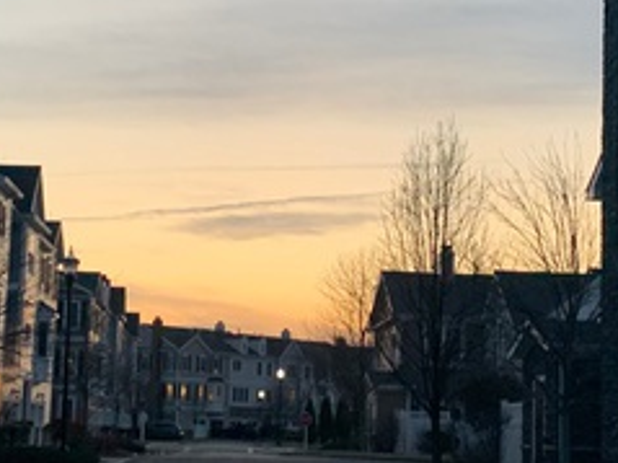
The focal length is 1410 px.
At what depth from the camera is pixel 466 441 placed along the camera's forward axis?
147ft

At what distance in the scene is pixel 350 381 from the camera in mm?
74111

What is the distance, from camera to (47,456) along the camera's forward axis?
3271 centimetres

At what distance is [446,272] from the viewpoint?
33.9 metres

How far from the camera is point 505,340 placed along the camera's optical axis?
162 ft

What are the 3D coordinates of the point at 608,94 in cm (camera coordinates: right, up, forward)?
(595, 271, 2787)

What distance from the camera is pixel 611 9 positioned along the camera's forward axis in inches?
1095

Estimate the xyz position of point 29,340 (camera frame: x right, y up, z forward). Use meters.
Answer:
(-11.45, -4.47, 57.72)

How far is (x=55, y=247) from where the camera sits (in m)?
65.4

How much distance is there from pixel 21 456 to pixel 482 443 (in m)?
15.7

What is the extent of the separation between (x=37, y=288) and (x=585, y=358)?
34779 millimetres

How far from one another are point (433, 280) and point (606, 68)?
7.71m

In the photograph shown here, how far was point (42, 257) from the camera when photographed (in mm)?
61313

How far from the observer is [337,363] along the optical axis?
3062 inches

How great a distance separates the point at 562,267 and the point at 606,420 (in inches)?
210

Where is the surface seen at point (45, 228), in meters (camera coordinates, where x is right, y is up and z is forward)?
(-11.15, 0.09, 59.66)
